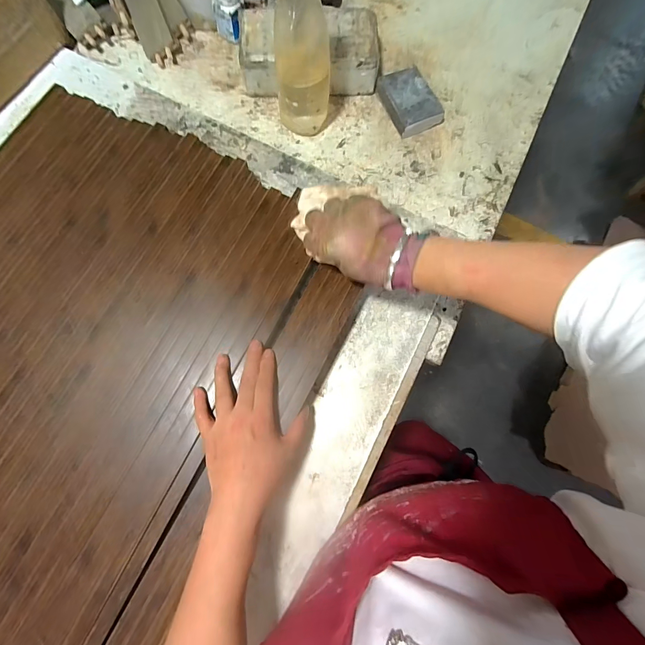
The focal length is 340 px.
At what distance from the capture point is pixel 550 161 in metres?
1.634

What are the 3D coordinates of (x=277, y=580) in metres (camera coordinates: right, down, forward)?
(-0.050, 0.285, 0.380)

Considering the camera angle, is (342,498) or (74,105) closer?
(342,498)

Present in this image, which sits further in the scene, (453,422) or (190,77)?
(453,422)

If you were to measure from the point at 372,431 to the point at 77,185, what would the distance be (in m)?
0.485

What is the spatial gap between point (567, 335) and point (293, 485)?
317 mm

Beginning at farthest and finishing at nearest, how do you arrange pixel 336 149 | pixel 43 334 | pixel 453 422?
pixel 453 422, pixel 336 149, pixel 43 334

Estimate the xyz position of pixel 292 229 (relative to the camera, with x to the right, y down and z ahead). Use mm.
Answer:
(-38, -115, 429)

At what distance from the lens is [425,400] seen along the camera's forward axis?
4.294 feet

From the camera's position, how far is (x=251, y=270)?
0.418 metres

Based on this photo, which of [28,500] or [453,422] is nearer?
[28,500]

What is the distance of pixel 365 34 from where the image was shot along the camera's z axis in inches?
20.18

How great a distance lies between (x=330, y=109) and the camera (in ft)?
1.830

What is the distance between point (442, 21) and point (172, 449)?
2.644ft

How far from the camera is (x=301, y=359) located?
39.8 cm

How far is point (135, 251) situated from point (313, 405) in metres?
0.288

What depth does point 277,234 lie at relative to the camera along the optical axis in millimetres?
430

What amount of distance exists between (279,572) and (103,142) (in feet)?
1.885

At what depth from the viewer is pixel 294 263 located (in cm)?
42.2

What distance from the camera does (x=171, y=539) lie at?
346mm

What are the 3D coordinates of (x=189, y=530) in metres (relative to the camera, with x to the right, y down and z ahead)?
(-0.135, 0.210, 0.347)

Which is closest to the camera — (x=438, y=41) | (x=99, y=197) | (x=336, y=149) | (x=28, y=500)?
(x=28, y=500)

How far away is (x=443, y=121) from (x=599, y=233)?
4.640 ft
